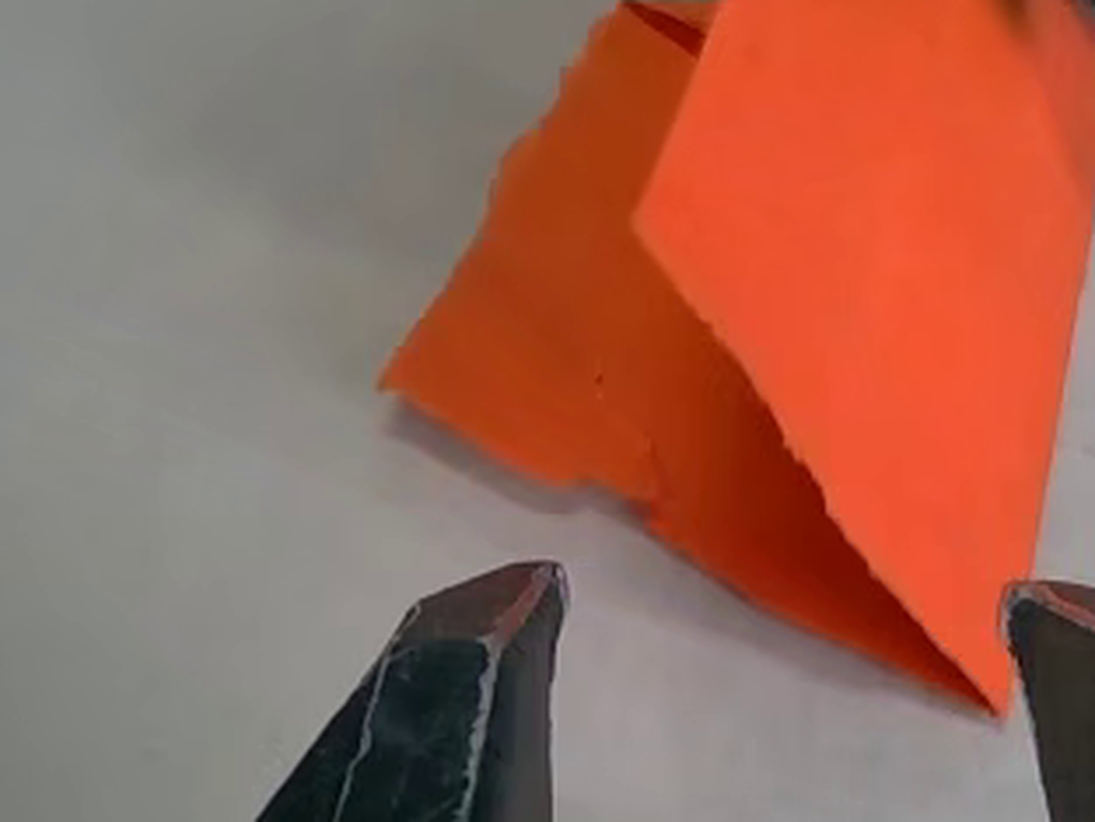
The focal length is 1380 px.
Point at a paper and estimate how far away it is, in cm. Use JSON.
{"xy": [806, 162], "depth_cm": 14.6}
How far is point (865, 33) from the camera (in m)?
0.157
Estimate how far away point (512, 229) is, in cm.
15.9
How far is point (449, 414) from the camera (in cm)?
14.5
